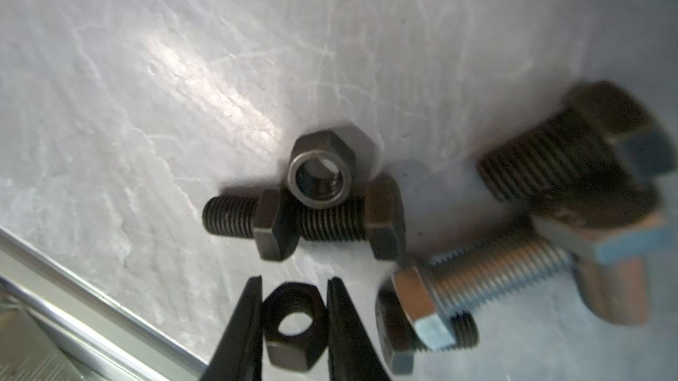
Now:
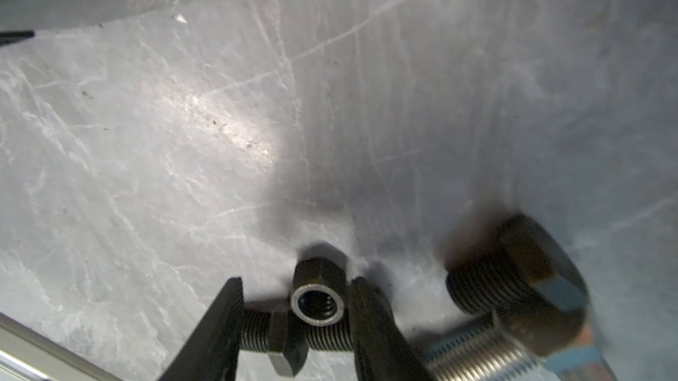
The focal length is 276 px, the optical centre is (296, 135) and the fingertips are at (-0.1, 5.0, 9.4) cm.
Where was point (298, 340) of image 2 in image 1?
[292, 218]
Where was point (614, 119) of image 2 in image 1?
out of view
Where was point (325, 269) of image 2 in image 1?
[333, 142]
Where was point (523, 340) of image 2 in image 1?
[572, 226]
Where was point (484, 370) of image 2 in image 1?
[502, 275]
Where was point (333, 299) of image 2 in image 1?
[340, 173]
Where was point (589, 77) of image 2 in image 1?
out of view
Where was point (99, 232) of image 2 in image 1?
[58, 80]
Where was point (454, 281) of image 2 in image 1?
[490, 162]
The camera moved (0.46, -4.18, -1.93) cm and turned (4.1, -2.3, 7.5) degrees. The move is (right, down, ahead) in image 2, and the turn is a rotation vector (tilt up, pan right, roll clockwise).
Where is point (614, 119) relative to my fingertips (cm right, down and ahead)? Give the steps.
Match in image 1: out of view, so can't triangulate
Depth by eye ~ 7.7 cm
Right of the camera = (x - centre x) * depth / focal length = (614 - 296) * 7.7 / 276 = 8.9 cm
Down from the camera = (y - centre y) * depth / focal length = (119 - 135) * 7.7 / 276 = -0.4 cm
From the fingertips = (right, down, depth) - fingertips = (8.9, -0.4, 7.7) - (-0.1, 5.0, 9.4) = (9.0, -5.4, -1.7) cm
Is that point where the fingertips would close? no
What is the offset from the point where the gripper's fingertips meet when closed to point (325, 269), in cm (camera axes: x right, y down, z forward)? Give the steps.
Match in image 1: (333, 142)
Lens distortion: small
Corrected for the turn = (333, 142) rotated by (-4.1, 2.3, -7.5) degrees = (346, 156)
Shift in y = 156 - 269 = -113 px
Pixels from centre = 156 - 135 = 21 px
Depth = (focal length * move down - pixels from centre * move ahead) / shift = (276 * (-4.18) - 21 * (-1.93)) / (-113) = (-1153.68 - (-40.53)) / (-113) = -1113.15 / (-113) = 9.9 cm
Right of the camera ~ 1.0 cm
Down from the camera ~ 4.5 cm
From the fingertips = (right, down, depth) - fingertips = (1.0, 4.5, 9.9) - (-0.1, 5.0, 9.4) = (1.1, -0.5, 0.5) cm
Is that point where the fingertips would close? maybe
